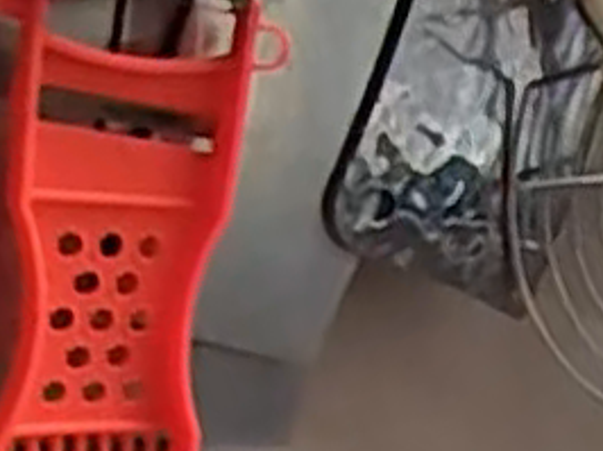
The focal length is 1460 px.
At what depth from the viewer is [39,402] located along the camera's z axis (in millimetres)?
373

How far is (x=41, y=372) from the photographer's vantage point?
0.37 m

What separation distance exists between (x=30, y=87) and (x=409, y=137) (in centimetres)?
12.1

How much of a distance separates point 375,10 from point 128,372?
0.393 ft

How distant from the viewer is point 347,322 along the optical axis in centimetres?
43.7

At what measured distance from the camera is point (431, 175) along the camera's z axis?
16.89 inches

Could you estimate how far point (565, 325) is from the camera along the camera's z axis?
1.556 ft

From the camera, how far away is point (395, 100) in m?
0.42

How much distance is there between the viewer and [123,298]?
1.239 ft

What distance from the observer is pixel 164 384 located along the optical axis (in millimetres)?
385

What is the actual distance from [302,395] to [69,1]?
144mm

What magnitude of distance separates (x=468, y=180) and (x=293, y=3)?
0.08 m

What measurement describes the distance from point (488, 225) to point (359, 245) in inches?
1.96

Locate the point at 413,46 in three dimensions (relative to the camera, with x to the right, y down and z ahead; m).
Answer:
(0.032, -0.051, 0.419)

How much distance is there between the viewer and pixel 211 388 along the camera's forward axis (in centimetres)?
41.3

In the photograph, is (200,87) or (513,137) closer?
(200,87)

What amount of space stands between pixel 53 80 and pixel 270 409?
127 millimetres

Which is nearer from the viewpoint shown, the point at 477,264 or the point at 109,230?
the point at 109,230

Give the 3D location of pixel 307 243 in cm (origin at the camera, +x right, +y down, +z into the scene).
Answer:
(0.2, 0.5, 40.5)

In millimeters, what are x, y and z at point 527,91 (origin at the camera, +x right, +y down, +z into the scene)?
(67, -40, 434)
